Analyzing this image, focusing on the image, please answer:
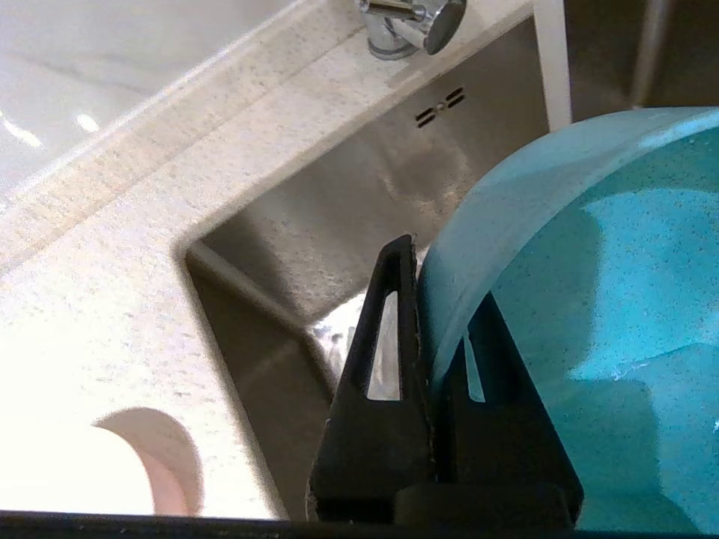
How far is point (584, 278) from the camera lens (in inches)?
5.91

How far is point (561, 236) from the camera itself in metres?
0.142

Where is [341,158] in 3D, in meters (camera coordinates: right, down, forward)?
(-0.014, -0.093, 0.411)

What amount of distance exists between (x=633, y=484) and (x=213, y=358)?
267mm

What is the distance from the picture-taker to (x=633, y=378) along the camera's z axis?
15.7cm

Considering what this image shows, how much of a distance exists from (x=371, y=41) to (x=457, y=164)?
0.137 meters

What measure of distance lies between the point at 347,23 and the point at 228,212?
20.7 centimetres

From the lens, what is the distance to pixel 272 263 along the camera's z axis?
45.8 cm

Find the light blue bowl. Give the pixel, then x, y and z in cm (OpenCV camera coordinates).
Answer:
(641, 299), at (9.0, 0.9, 15.2)

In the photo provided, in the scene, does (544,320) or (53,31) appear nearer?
(544,320)

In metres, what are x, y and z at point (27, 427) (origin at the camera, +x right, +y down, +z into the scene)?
(-0.246, 0.117, 0.365)

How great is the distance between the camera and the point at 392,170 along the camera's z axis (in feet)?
1.447

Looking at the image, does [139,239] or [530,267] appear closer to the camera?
[530,267]

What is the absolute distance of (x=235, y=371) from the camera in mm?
343

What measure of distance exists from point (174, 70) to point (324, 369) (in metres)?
0.319

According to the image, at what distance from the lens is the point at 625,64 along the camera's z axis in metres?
0.494

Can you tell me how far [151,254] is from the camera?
16.07 inches

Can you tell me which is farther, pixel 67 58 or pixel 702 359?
pixel 67 58
